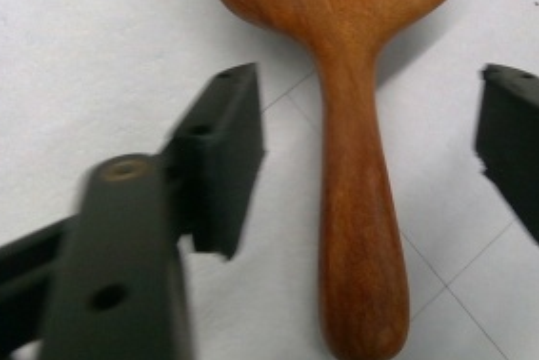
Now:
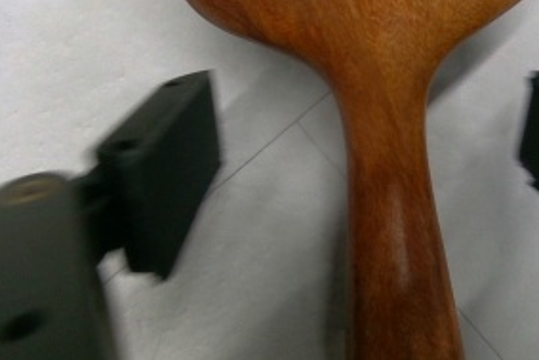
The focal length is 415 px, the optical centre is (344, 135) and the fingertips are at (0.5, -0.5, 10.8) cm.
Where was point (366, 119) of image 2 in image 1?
[336, 77]
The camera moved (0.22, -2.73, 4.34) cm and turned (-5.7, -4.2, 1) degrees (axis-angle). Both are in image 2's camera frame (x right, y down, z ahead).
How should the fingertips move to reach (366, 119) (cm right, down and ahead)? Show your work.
Match in image 1: (336, 77)
Lens distortion: small
Corrected for the turn = (336, 77) rotated by (5.7, 4.2, -1) degrees = (365, 34)
Shift in y = 34 − 119 = -85 px
Pixels from centre = 34 − 135 = -101 px
Depth = (focal length × move down − pixels from centre × move ahead) / shift = (415 × (-2.73) − (-101) × 4.34) / (-85) = (-1132.95 − (-438.34)) / (-85) = -694.61 / (-85) = 8.2 cm
Right of the camera = (x − centre x) × depth / focal length = (366 − 344) × 8.2 / 415 = 0.4 cm
Down from the camera = (y − centre y) × depth / focal length = (119 − 135) × 8.2 / 415 = -0.3 cm
Offset = (right, down, depth) − fingertips = (0.4, -0.3, 8.2) − (0.5, -0.5, 10.8) = (-0.1, 0.2, -2.6) cm
Between the fingers? maybe
